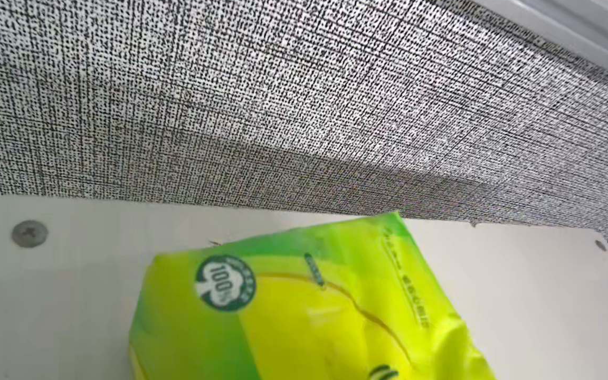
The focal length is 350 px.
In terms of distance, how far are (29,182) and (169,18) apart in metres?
0.216

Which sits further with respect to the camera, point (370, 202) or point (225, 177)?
point (370, 202)

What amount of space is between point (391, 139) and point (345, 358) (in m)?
0.354

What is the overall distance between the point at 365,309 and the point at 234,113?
273 mm

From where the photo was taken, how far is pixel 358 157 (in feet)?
1.397

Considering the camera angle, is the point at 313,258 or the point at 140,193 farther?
the point at 140,193

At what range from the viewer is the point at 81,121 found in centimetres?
30.2

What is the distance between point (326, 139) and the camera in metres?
0.394

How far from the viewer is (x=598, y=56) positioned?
13.69 inches

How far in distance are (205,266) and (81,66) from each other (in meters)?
0.258

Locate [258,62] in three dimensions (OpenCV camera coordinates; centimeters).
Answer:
(-4.0, -10.0, 31.1)

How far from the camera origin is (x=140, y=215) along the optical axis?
16.4cm

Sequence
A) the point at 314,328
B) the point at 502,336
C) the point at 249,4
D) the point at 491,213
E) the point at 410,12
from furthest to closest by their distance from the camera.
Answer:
the point at 491,213
the point at 410,12
the point at 249,4
the point at 502,336
the point at 314,328

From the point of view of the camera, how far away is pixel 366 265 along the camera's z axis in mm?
108

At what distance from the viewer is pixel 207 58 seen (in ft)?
0.971

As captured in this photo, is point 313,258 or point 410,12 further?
point 410,12

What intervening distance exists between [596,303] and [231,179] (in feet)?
1.106

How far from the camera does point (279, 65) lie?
317 millimetres

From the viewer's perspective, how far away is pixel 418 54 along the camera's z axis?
0.346 metres

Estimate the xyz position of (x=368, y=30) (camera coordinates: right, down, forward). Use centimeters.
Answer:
(5.1, -12.2, 31.6)

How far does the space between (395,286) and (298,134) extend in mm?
284

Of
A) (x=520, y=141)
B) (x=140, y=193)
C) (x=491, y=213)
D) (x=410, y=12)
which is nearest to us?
(x=410, y=12)

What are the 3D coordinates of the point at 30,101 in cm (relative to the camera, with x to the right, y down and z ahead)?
(-22.6, -6.8, 27.7)
